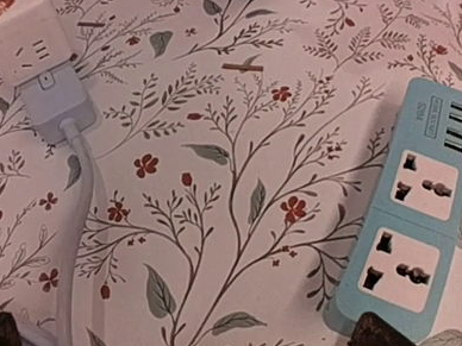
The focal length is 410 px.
gripper needs to avoid the teal power strip — move left or right?

left

moving the gripper 2.8 cm forward: do the fingertips end up past the teal power strip? Reply YES or NO.

NO

